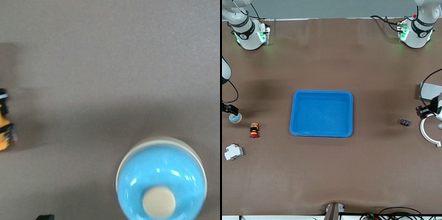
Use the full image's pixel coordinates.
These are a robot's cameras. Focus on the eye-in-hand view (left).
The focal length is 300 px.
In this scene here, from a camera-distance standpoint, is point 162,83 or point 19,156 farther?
point 19,156

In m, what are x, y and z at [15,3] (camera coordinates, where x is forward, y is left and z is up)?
(0.225, 0.065, 0.075)

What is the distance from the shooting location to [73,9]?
217mm

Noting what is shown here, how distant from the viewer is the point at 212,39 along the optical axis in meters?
0.198

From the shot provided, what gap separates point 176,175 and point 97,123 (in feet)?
0.233

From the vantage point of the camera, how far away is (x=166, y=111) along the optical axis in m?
0.210

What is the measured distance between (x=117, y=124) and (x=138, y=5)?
85 millimetres

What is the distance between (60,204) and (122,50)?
0.124 m

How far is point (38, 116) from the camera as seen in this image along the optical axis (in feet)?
0.758

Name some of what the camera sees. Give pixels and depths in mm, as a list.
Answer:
- blue bell (161, 187): 179 mm

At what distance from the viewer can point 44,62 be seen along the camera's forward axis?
226 millimetres

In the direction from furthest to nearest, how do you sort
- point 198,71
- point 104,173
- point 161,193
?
point 104,173, point 198,71, point 161,193

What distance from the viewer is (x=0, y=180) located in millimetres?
243

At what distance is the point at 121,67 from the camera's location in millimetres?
214

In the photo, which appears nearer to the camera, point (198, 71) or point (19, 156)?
point (198, 71)

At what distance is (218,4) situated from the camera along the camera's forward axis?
195 millimetres

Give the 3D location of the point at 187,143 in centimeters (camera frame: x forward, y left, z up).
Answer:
(21.0, -5.6, -2.4)

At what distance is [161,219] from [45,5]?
0.165 metres
